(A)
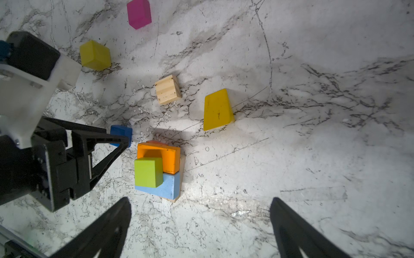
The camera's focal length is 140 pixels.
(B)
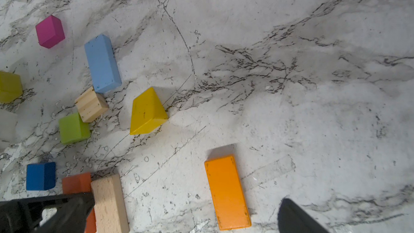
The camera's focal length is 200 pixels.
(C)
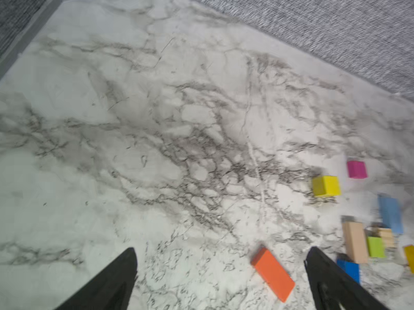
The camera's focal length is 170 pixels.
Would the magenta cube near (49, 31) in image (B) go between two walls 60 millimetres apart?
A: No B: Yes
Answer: B
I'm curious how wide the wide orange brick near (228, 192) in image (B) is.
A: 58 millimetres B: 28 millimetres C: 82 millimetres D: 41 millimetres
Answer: B
